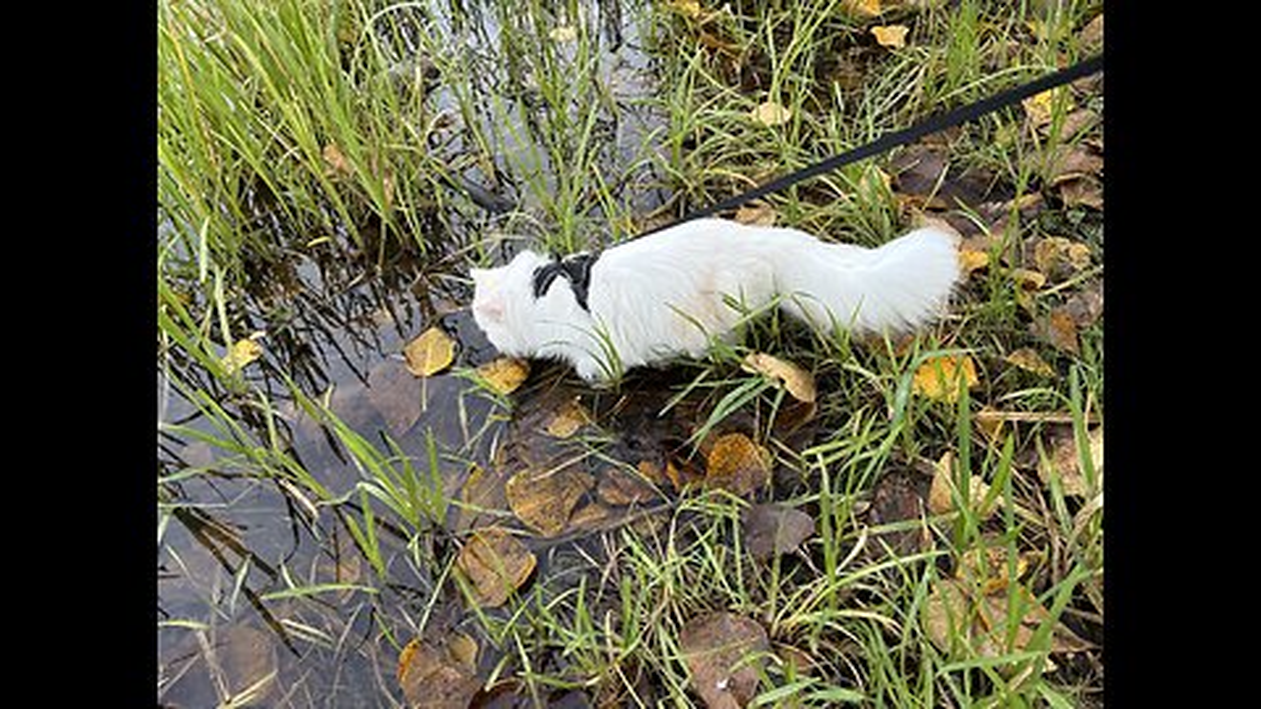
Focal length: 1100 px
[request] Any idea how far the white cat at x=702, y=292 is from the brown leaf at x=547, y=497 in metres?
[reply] 0.32
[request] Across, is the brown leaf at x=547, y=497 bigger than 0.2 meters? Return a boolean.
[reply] False
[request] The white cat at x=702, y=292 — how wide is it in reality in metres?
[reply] 0.16
